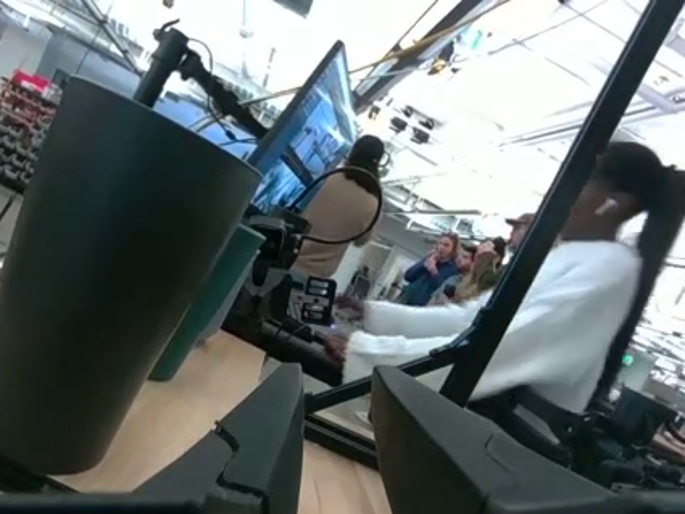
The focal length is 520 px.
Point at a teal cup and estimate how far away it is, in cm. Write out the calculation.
Position in the image: (216, 295)
Edge pixels: (165, 380), (254, 232)
Apparent size = sqrt((254 - 165)**2 + (380 - 232)**2) = 173 px
Actual size ~ 12.1 cm
Depth = focal length * actual size / apparent size = 520 * 12.1 / 173 = 36.4 cm
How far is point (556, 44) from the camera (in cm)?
342.0
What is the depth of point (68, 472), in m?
0.21
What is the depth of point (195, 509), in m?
0.03
